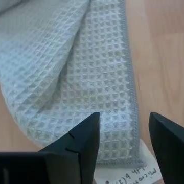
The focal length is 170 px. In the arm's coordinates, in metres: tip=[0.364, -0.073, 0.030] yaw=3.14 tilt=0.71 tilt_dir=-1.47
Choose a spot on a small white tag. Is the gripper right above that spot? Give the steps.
Small white tag: pixel (127, 171)
Going straight down, the gripper lands at: (125, 128)
Offset right in the image: about 0.000 m
Offset up in the image: about -0.032 m
Image right, in the arm's axes = (cos(yaw), sin(yaw)) = (cos(3.14), sin(3.14)) = (-1.000, 0.002)
Image up, in the arm's axes = (-sin(yaw), cos(yaw)) = (-0.002, -1.000)
Move = offset right * image right + offset up * image up = 0.000 * (-1.000, 0.002) + (-0.032) * (-0.002, -1.000) = (0.000, 0.032) m
Target = tip + move = (0.364, -0.073) + (0.000, 0.032) = (0.364, -0.041) m
Length of the move = sqrt(0.000^2 + 0.032^2) = 0.032 m
Lined up (within 0.02 m)? 0.032 >= 0.02, so no
